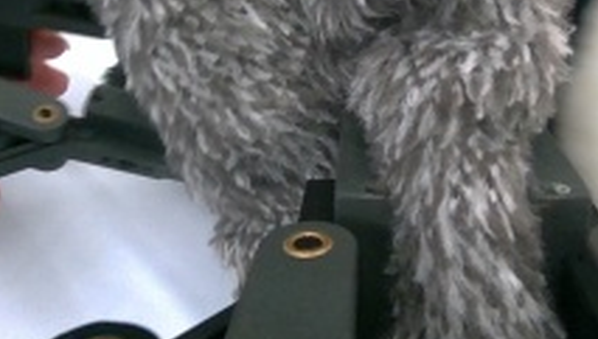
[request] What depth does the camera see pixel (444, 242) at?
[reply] 7.5 cm
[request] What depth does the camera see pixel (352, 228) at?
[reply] 8.1 cm
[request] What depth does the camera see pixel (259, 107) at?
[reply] 9.9 cm
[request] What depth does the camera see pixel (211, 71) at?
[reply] 9.8 cm
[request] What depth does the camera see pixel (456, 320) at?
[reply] 7.4 cm
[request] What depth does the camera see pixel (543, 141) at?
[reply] 8.7 cm
